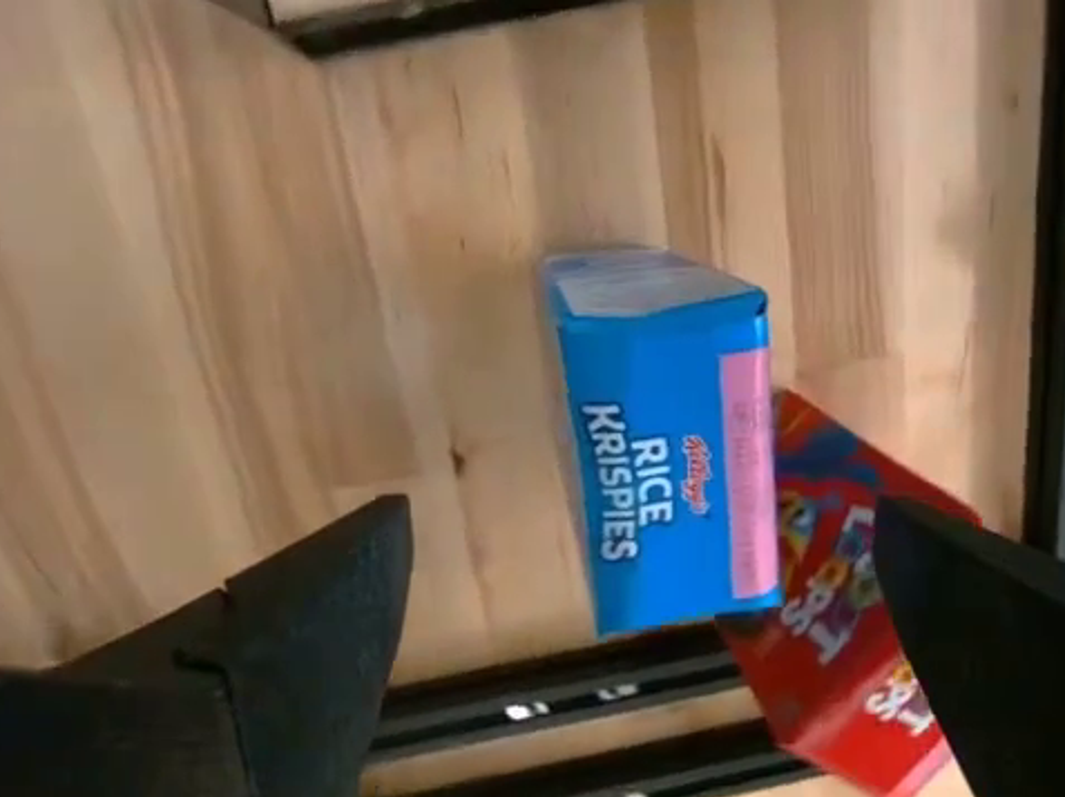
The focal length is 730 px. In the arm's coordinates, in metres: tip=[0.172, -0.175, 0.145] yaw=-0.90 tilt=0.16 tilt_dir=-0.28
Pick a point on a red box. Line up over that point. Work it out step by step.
Red box: at (822, 661)
Spot straight below the gripper: (614, 448)
Gap right in the image ≈ 0.054 m
Gap up in the image ≈ -0.062 m
Image right, in the arm's axes = (cos(yaw), sin(yaw)) = (cos(-0.90), sin(-0.90)) = (0.622, -0.783)
Image up, in the arm's axes = (-sin(yaw), cos(yaw)) = (0.783, 0.622)
Move = gap right * image right + gap up * image up = 0.054 * (0.622, -0.783) + (-0.062) * (0.783, 0.622) = (-0.015, -0.081) m
Goal = tip + move = (0.172, -0.175) + (-0.015, -0.081) = (0.157, -0.256) m
Length of the move = sqrt((-0.015)^2 + (-0.081)^2) = 0.082 m
Lined up already (within 0.02 m)? 0.082 >= 0.02, so no
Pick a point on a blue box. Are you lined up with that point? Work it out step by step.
Blue box: at (664, 327)
Spot straight below the gripper: (614, 448)
Gap right in the image ≈ 0.009 m
Gap up in the image ≈ 0.025 m
Image right, in the arm's axes = (cos(yaw), sin(yaw)) = (cos(-0.90), sin(-0.90)) = (0.622, -0.783)
Image up, in the arm's axes = (-sin(yaw), cos(yaw)) = (0.783, 0.622)
Move = gap right * image right + gap up * image up = 0.009 * (0.622, -0.783) + 0.025 * (0.783, 0.622) = (0.025, 0.009) m
Goal = tip + move = (0.172, -0.175) + (0.025, 0.009) = (0.197, -0.166) m
Length of the move = sqrt(0.025^2 + 0.009^2) = 0.027 m
Lined up (within 0.02 m)? 0.027 >= 0.02, so no
